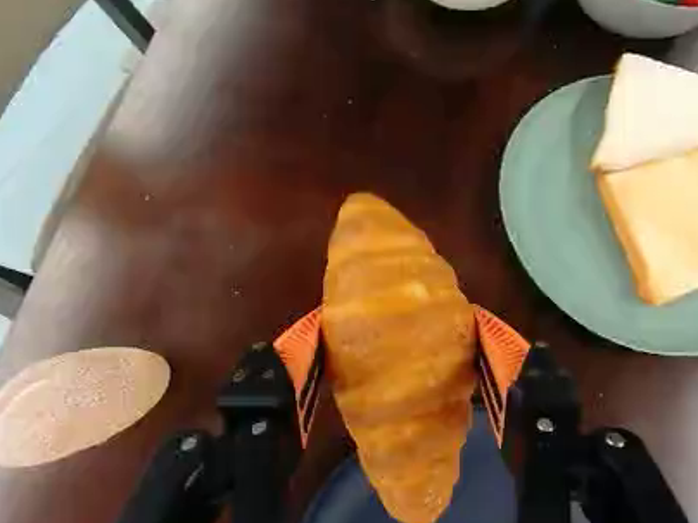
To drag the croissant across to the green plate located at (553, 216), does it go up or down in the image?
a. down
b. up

b. up

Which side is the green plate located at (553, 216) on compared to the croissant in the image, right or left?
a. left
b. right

b. right

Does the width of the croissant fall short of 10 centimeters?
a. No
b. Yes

b. Yes

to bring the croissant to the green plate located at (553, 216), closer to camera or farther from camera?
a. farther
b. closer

a. farther

